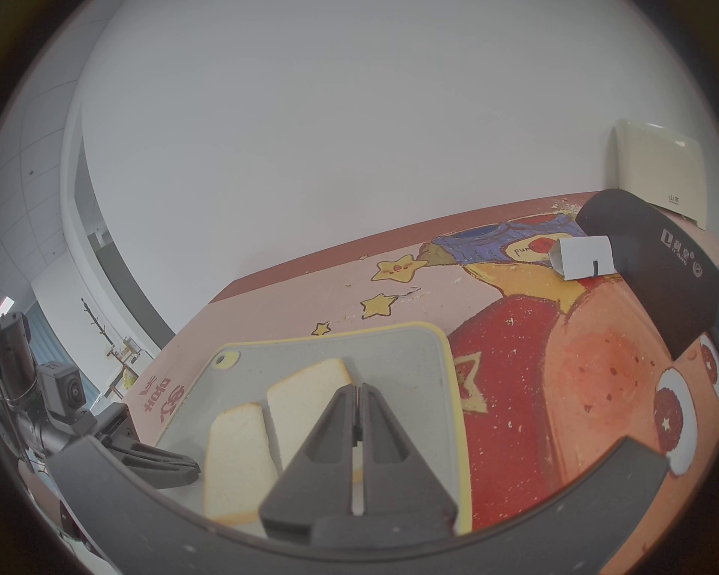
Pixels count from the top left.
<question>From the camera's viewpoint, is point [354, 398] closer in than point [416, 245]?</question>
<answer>Yes</answer>
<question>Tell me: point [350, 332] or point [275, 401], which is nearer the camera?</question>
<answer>Point [275, 401]</answer>
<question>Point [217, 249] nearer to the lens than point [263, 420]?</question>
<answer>No</answer>
